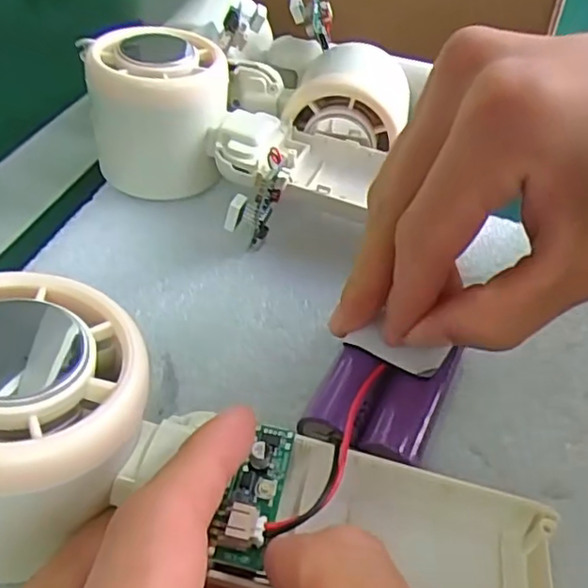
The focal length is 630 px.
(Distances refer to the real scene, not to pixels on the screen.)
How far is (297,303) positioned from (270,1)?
0.25 metres

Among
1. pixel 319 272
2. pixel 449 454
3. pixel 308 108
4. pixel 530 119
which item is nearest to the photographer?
pixel 530 119

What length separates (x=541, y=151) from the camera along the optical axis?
0.464 ft

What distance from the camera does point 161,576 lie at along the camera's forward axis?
99 millimetres

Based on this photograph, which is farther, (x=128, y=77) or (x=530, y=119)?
(x=128, y=77)

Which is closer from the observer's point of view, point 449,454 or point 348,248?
point 449,454

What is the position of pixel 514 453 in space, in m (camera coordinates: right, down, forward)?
(0.067, 0.049, 0.193)

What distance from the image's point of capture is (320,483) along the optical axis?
168 millimetres

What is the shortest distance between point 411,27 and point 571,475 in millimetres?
287

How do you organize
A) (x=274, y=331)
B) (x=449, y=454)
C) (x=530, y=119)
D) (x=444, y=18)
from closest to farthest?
(x=530, y=119) → (x=449, y=454) → (x=274, y=331) → (x=444, y=18)

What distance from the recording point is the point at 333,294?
237 mm

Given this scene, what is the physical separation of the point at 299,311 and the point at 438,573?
101mm

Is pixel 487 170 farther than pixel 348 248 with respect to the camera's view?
No

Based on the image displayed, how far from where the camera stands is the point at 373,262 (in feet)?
0.60

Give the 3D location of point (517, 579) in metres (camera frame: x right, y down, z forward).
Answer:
(0.057, 0.073, 0.162)

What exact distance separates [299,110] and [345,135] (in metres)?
0.02

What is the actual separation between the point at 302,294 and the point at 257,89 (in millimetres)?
113

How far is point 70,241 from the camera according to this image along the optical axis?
9.77 inches

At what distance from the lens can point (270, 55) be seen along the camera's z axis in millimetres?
325

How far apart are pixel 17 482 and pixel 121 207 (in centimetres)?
16.4

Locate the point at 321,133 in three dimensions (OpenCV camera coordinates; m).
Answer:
(0.012, -0.070, 0.276)

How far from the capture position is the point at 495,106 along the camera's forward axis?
14.1cm

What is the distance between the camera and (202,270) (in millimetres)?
245
